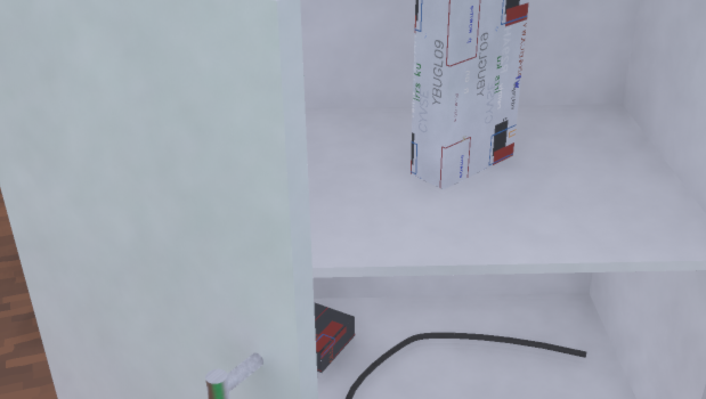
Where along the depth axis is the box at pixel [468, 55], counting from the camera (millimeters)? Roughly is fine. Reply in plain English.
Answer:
The box at pixel [468, 55] sits about 634 millimeters away.
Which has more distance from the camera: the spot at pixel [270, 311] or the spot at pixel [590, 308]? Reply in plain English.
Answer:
The spot at pixel [590, 308].
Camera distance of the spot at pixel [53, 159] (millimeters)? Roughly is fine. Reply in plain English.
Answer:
Somewhere near 473 millimeters.
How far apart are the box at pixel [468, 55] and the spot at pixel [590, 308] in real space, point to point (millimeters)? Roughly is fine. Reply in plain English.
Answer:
approx 427 millimeters
